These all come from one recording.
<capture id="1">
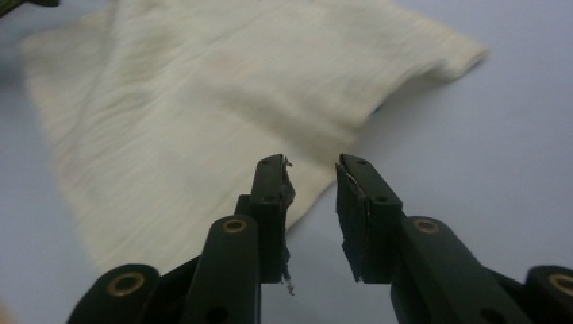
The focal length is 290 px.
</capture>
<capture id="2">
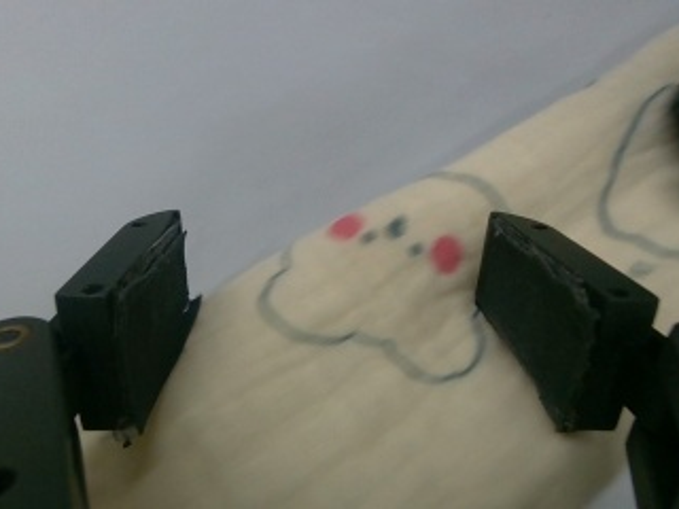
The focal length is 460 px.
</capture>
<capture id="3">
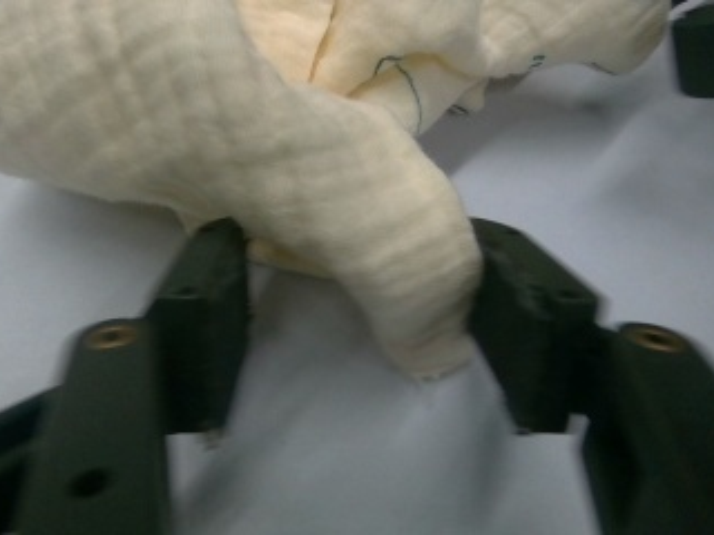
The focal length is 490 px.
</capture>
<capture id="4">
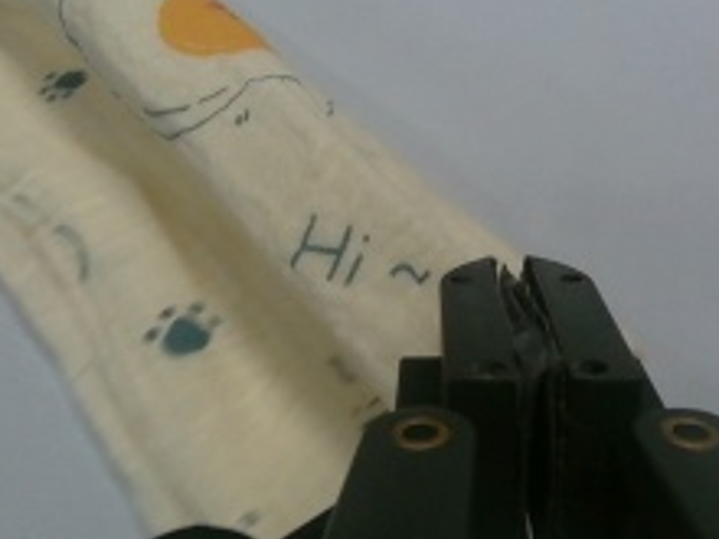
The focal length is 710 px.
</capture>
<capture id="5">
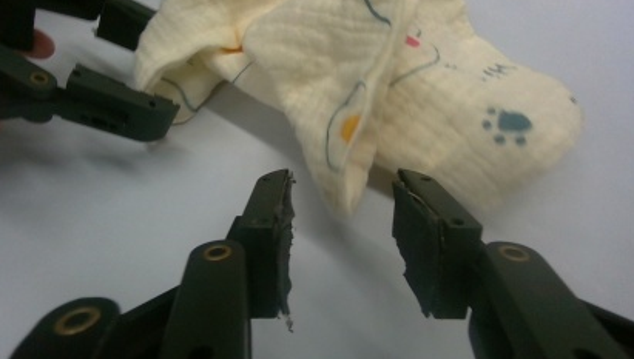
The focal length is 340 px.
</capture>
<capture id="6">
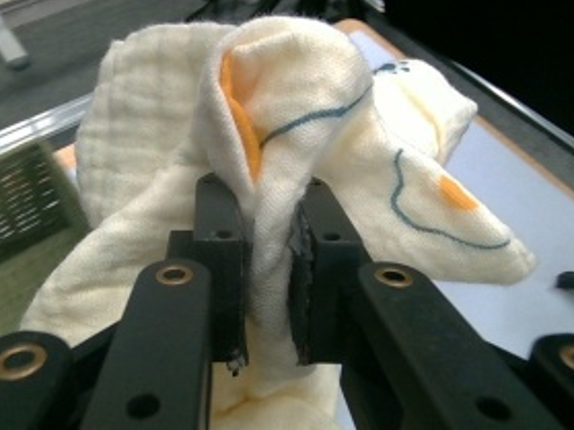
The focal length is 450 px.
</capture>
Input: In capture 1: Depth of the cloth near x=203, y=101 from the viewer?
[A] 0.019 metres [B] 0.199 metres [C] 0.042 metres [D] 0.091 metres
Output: B
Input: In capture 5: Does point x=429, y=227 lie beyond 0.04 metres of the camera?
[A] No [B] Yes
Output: B
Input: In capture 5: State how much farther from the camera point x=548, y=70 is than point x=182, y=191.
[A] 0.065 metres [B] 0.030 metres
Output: B
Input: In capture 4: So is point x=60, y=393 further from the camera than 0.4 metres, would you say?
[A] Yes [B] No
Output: B
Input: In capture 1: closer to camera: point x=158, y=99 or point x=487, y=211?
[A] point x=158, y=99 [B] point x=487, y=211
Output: B
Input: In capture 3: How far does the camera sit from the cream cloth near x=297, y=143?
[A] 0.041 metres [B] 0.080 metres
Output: B
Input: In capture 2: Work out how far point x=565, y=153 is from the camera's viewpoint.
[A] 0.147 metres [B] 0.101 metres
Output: B
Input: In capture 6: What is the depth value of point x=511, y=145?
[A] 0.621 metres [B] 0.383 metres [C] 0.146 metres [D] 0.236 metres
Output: A
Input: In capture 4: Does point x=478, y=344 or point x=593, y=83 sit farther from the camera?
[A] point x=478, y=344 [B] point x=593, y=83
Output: B
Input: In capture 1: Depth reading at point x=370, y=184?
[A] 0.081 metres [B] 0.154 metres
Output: A
